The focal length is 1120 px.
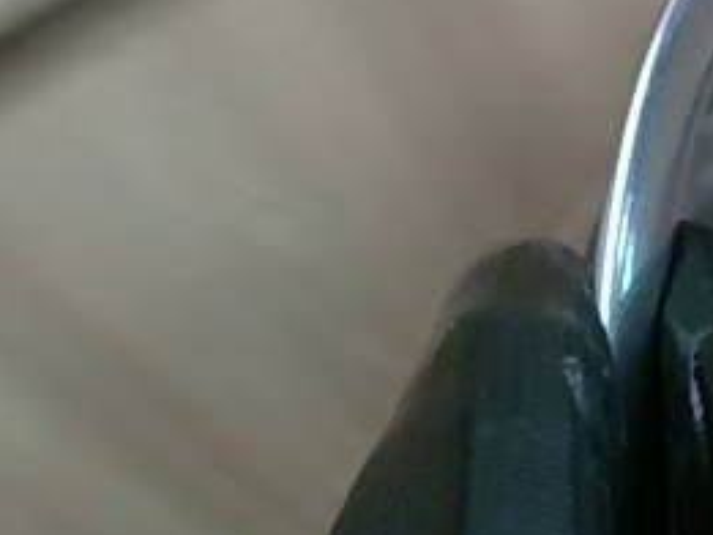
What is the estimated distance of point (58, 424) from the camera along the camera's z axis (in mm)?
429

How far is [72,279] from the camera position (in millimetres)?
385

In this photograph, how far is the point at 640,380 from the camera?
0.081m

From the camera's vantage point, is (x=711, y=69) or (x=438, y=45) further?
(x=438, y=45)

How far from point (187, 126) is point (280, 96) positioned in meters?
0.030

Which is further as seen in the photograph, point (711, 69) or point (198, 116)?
point (198, 116)

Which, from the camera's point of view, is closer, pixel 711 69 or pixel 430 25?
pixel 711 69

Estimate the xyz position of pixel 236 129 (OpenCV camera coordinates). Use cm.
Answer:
(-3.7, -4.4, 36.3)

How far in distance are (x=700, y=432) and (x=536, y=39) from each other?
0.322m

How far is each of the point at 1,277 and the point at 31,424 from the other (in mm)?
73

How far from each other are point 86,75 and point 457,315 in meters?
0.275

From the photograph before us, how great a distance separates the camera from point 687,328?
7.5cm

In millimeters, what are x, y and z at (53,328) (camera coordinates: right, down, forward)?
(-100, 20, 396)

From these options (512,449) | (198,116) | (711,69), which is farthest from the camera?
(198,116)

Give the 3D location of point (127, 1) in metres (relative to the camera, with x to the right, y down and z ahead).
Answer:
(-0.063, -0.075, 0.320)

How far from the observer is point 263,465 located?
0.487m

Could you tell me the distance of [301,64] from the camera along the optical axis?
0.353 meters

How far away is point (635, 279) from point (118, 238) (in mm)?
312

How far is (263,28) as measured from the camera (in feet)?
1.114

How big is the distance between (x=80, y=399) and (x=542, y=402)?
37.6 centimetres

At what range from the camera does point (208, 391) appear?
0.444 meters

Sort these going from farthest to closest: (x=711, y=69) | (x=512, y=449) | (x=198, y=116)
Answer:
1. (x=198, y=116)
2. (x=711, y=69)
3. (x=512, y=449)

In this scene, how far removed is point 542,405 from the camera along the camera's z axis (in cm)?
6.6
